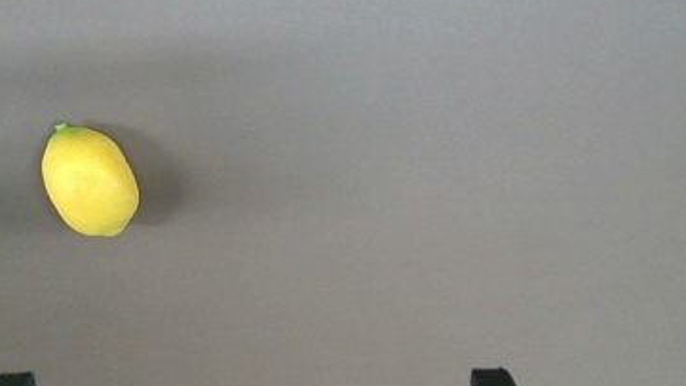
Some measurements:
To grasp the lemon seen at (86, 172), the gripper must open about 63 millimeters.
